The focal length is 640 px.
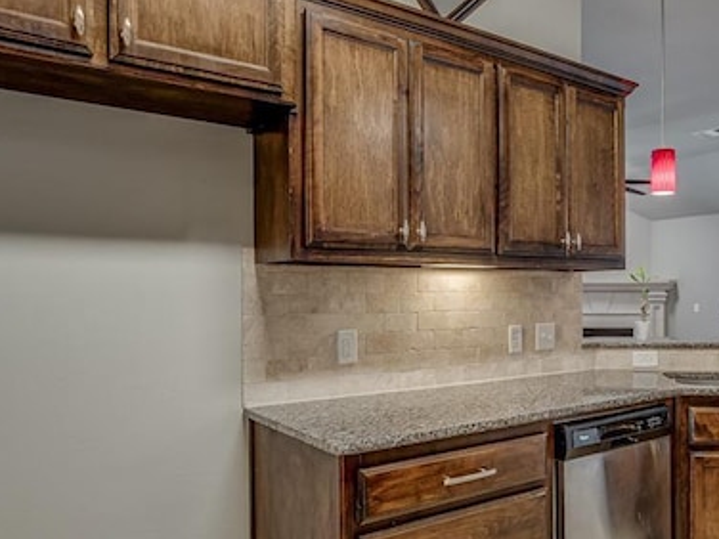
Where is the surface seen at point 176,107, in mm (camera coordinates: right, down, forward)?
(-522, -471, 2015)

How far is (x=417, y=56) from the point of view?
2.23 metres

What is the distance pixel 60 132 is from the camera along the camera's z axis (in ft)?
6.35

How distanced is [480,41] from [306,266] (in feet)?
3.40

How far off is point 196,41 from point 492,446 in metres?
1.39

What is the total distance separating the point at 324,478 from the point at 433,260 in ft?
2.80

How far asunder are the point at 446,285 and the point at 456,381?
40 cm

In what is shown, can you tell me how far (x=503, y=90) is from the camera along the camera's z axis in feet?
7.89

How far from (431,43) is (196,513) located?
1.74m

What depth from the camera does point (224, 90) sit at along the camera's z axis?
1.83 m

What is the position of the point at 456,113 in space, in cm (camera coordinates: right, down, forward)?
(35, -55, 230)

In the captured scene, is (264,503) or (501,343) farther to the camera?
(501,343)

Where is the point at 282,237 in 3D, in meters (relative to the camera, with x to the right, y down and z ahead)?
(-0.23, -0.09, 2.03)

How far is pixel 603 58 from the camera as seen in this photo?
4.44m

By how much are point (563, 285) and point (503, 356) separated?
19.5 inches

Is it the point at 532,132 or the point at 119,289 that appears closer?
the point at 119,289

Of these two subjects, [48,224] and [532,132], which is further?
[532,132]

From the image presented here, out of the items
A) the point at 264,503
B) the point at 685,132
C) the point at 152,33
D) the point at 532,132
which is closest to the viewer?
the point at 152,33

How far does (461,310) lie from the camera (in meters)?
2.66

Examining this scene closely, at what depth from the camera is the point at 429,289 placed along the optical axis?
2578 millimetres

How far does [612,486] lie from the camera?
2135mm

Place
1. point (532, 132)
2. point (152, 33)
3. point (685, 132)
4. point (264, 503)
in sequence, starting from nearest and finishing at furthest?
point (152, 33) → point (264, 503) → point (532, 132) → point (685, 132)

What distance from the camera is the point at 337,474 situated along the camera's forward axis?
65.2 inches
